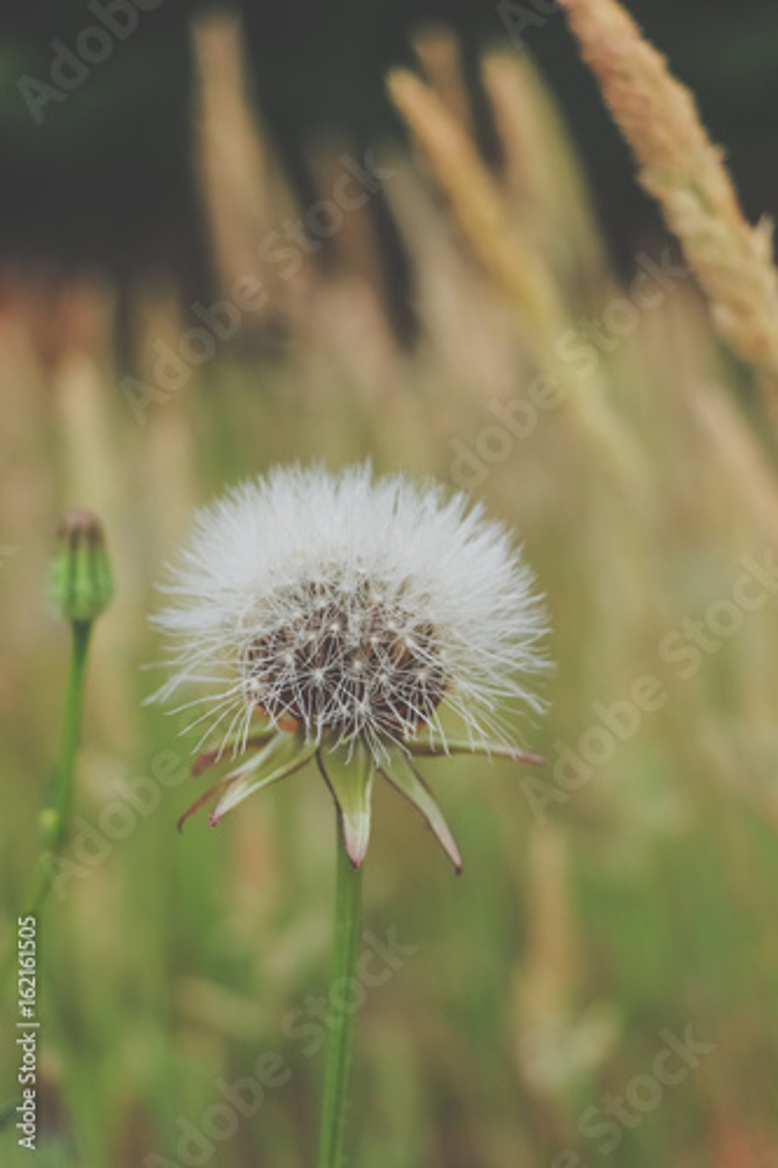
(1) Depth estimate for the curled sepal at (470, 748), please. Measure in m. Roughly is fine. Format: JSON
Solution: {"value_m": 0.26}
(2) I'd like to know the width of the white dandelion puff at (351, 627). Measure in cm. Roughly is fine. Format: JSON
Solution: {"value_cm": 4}
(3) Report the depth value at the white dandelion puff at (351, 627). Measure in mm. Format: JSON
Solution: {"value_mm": 267}
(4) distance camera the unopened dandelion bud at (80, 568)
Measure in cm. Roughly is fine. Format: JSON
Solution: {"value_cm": 29}
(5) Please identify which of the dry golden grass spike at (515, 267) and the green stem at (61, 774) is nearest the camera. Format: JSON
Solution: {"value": "green stem"}
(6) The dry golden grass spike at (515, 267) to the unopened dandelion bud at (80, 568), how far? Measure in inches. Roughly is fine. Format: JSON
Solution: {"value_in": 4}
